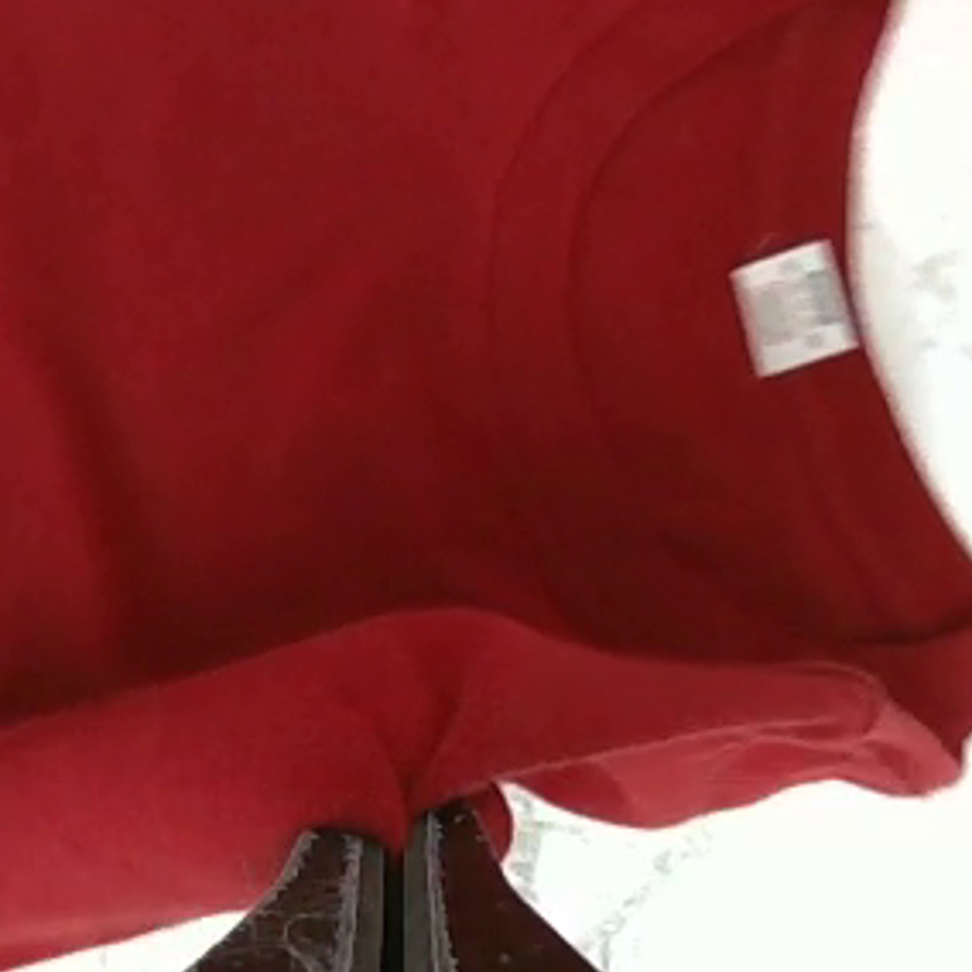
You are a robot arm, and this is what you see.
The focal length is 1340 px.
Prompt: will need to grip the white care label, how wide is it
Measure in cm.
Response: 2.3 centimeters

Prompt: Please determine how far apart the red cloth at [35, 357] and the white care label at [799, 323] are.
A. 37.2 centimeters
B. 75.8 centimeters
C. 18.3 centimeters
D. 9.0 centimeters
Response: C.

